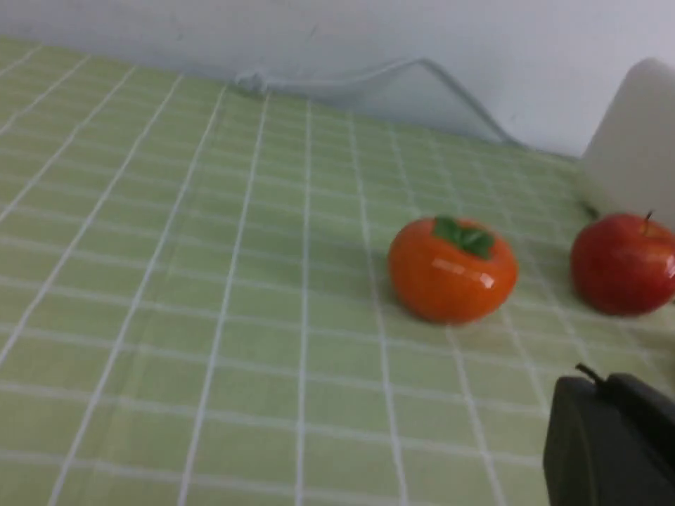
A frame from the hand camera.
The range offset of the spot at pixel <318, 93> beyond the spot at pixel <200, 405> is 18.3 in.
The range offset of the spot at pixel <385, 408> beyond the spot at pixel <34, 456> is 2.9 in.
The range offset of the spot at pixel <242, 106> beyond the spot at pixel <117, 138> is 5.7 in.
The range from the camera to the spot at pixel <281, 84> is 29.3 in.
